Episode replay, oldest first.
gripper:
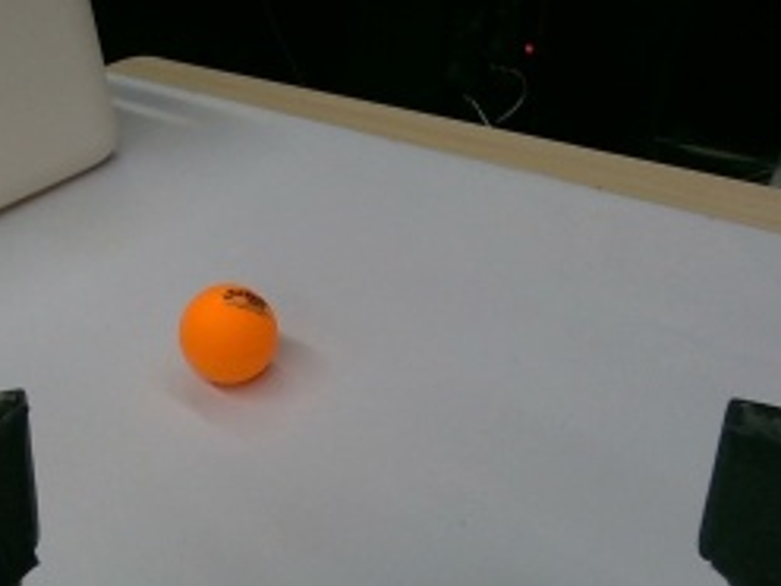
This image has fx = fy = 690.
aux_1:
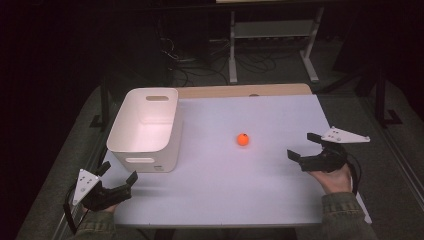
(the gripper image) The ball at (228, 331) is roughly 1.5 inches across.
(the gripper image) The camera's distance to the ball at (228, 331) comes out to 10.3 inches.
